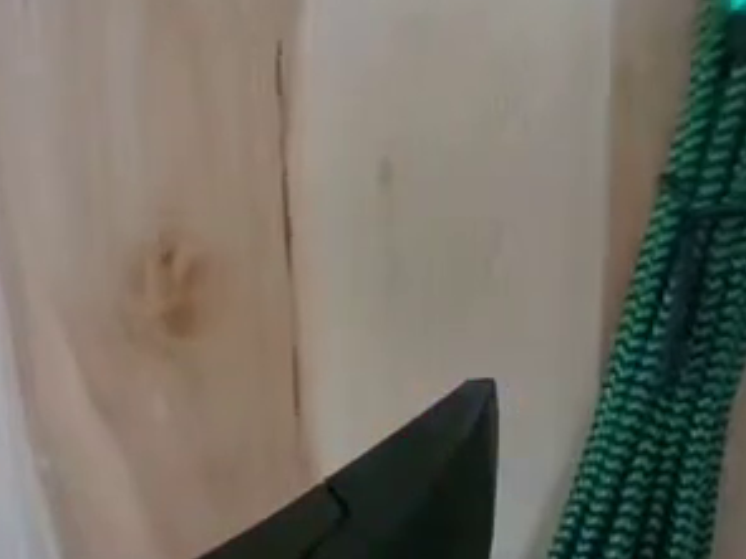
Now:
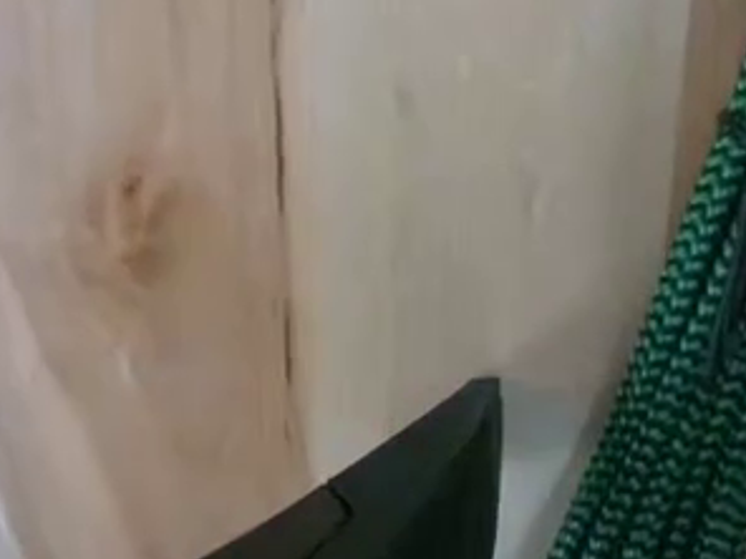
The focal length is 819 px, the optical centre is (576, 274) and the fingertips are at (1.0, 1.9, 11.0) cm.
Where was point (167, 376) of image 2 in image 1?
[195, 411]
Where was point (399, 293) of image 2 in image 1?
[385, 336]
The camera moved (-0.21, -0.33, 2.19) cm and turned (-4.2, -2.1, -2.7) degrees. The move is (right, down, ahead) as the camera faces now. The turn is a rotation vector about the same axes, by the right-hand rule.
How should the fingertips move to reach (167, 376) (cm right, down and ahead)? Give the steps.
Same point in image 1: (195, 411)
Lens distortion: small
With the camera's turn undone = (195, 411) rotated by (4.2, 2.1, 2.7) degrees = (230, 331)
Shift in x = 230 - 167 = 63 px
Pixels from centre = 230 - 576 = -346 px
Depth = (focal length · move right - pixels from centre · move ahead) / shift = (819 · (-0.21) - (-346) · 2.19) / 63 = (-171.99 - (-757.74)) / 63 = 585.75 / 63 = 9.3 cm
Right of the camera = (x - centre x) · depth / focal length = (167 - 576) · 9.3 / 819 = -4.6 cm
Down from the camera = (y - centre y) · depth / focal length = (376 - 274) · 9.3 / 819 = 1.2 cm
From the fingertips = (right, down, depth) - fingertips = (-4.6, 1.2, 9.3) - (1.0, 1.9, 11.0) = (-5.6, -0.7, -1.7) cm
If I closed now, would that point be between the fingertips? no
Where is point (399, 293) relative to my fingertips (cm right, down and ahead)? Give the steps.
Same point in image 1: (385, 336)
Lens distortion: small
With the camera's turn undone = (385, 336) rotated by (4.2, 2.1, 2.7) degrees = (416, 267)
Shift in y = 267 - 293 = -26 px
Pixels from centre = 267 - 274 = -7 px
Depth = (focal length · move down - pixels from centre · move ahead) / shift = (819 · (-0.33) - (-7) · 2.19) / (-26) = (-270.27 - (-15.33)) / (-26) = -254.94 / (-26) = 9.8 cm
Right of the camera = (x - centre x) · depth / focal length = (399 - 576) · 9.8 / 819 = -2.1 cm
Down from the camera = (y - centre y) · depth / focal length = (293 - 274) · 9.8 / 819 = 0.2 cm
From the fingertips = (right, down, depth) - fingertips = (-2.1, 0.2, 9.8) - (1.0, 1.9, 11.0) = (-3.1, -1.7, -1.2) cm
If I closed now, would that point be between the fingertips? no
